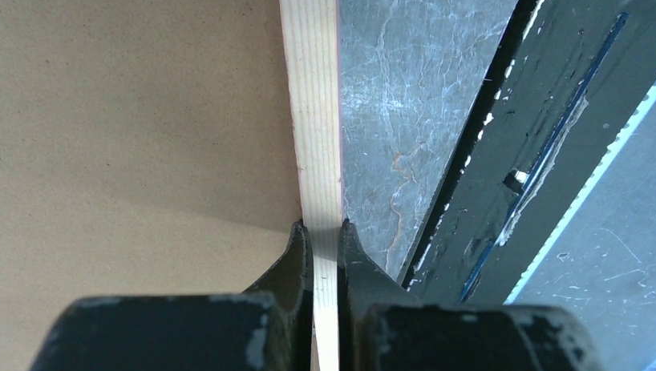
Q1. How far away from the viewer does the surface at 194,40 sit? Use centimeters.
A1. approximately 17.1 cm

Q2. Compute the depth of the surface at 630,317 in camera coordinates. Use centimeters.
A2. approximately 42.1 cm

Q3. Please report the distance between the lens and the surface at 234,231. Use centimeters.
A3. approximately 25.0 cm

Q4. Is the surface at 152,277 more than 10 cm from where the picture was taken?
A4. yes

Q5. The surface at 442,139 is how far from the camera? Use centimeters.
A5. approximately 23.7 cm

Q6. Is the surface at 379,198 nearer to the camera than the surface at 549,272, or the other way round?
A6. the surface at 379,198

Q7. Can you estimate how far the surface at 234,231 is from the surface at 442,139? Use centimeters.
A7. approximately 15.9 cm

